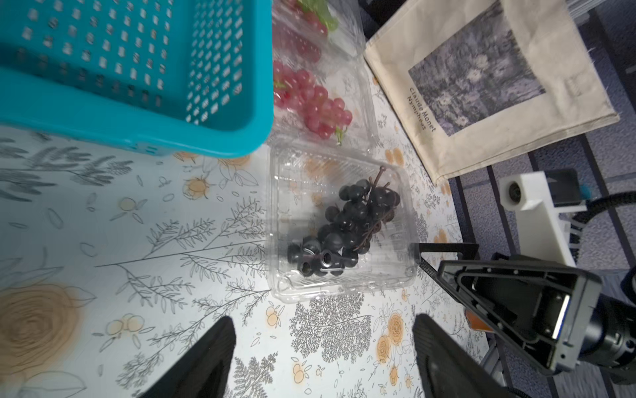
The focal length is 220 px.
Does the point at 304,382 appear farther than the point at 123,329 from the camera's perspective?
Yes

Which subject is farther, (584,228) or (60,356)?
(584,228)

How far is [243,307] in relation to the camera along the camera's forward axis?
19.9 centimetres

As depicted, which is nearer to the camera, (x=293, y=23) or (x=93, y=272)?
(x=93, y=272)

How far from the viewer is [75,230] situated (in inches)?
5.64

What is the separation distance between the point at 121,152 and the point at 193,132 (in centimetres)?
11.4

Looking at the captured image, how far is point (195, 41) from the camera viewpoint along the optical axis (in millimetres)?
206

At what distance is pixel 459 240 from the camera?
60.0 centimetres

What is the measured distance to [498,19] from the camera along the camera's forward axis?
1.101ft

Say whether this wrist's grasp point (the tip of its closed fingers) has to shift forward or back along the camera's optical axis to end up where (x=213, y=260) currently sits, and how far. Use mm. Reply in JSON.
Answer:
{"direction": "forward", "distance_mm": 98}

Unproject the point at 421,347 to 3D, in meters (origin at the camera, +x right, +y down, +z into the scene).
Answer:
(0.040, 0.055, 0.089)

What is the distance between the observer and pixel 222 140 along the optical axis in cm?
11.1

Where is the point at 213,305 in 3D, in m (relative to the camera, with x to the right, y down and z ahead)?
(-0.089, 0.084, 0.184)

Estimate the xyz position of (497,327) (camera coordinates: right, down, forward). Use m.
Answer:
(0.123, 0.085, 0.156)

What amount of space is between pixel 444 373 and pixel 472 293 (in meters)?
0.111

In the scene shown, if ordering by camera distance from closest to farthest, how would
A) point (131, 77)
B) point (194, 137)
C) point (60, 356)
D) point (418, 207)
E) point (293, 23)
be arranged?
point (194, 137), point (60, 356), point (131, 77), point (293, 23), point (418, 207)

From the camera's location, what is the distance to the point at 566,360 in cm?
13.4

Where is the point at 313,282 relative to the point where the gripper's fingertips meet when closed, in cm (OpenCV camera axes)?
(-0.9, 3.9, 15.7)

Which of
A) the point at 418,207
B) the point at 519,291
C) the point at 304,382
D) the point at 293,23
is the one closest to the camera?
the point at 519,291

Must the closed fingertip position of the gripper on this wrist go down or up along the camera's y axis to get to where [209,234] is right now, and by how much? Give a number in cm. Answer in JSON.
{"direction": "up", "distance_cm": 2.0}

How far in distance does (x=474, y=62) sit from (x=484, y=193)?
393 mm

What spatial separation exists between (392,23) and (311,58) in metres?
0.261

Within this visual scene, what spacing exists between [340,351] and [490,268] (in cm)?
18.3

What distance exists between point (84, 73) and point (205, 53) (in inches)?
3.33

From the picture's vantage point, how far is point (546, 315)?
0.464 feet

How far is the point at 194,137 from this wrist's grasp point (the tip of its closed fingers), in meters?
0.096

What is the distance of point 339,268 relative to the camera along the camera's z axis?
9.21 inches
